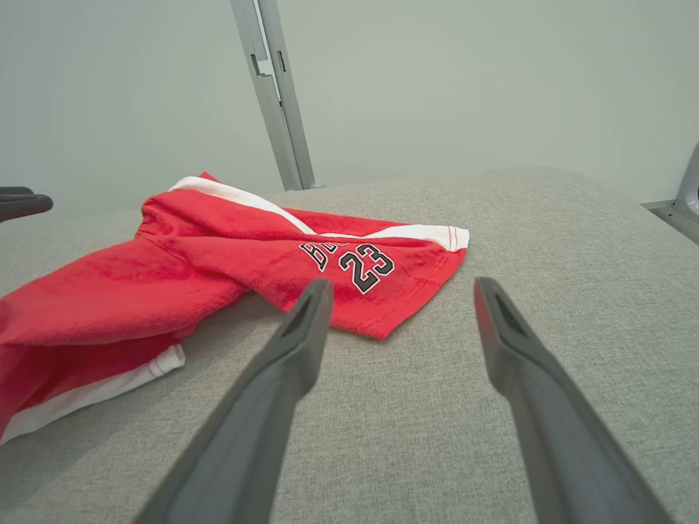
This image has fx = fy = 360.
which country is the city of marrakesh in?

marrakesh is in morocco.

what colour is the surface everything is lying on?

a speckled grey

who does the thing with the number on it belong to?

can't tell from the photo

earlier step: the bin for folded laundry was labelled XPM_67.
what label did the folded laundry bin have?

the folded laundry bin was labelled XPM_67.

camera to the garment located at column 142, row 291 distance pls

~22.4 cm.

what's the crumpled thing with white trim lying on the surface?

it's a piece of sports clothing, with a number printed on it.

